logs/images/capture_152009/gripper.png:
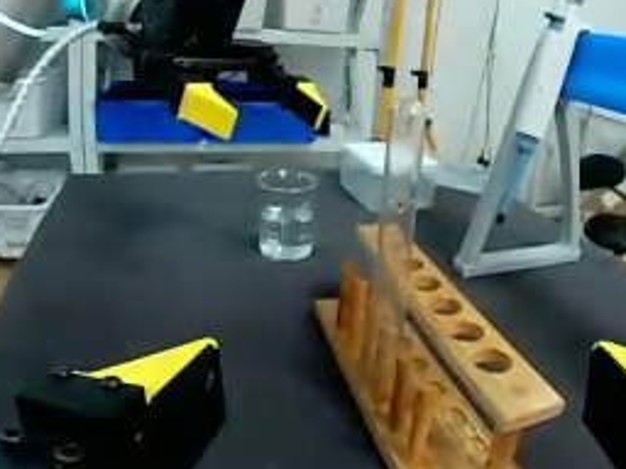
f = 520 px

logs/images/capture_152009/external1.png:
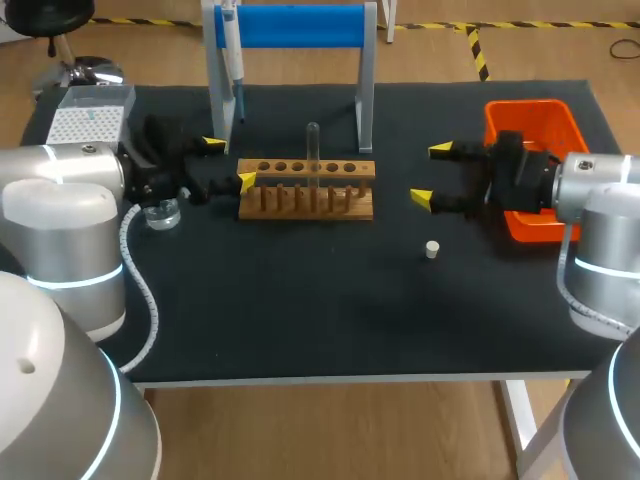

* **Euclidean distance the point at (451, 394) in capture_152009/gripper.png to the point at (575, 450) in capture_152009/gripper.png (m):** 0.096
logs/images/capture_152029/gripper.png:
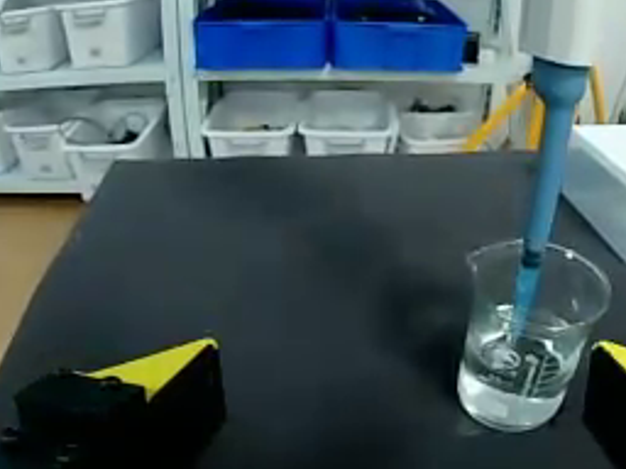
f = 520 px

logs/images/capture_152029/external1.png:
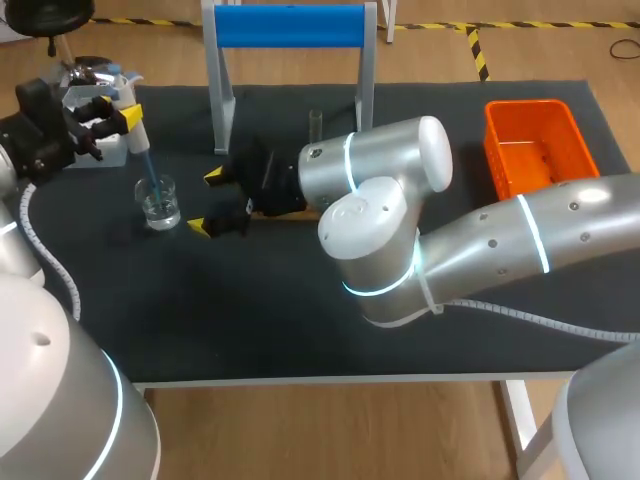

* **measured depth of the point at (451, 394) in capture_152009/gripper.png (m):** 0.337
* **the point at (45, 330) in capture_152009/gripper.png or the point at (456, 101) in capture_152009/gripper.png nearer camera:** point at (45, 330) in capture_152009/gripper.png
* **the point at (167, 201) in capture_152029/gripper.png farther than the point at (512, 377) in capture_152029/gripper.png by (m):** 0.226
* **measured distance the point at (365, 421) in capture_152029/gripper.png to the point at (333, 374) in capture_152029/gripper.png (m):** 0.036
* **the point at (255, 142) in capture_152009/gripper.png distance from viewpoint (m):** 1.896
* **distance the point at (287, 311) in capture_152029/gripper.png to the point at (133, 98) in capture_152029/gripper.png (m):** 1.780
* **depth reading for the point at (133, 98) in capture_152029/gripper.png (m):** 1.871
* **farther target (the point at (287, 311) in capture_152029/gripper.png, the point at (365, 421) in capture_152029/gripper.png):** point at (287, 311) in capture_152029/gripper.png
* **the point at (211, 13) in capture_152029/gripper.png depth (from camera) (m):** 1.644
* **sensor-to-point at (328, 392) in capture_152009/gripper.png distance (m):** 0.362
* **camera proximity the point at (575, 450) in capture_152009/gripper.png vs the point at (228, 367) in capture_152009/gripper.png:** point at (575, 450) in capture_152009/gripper.png
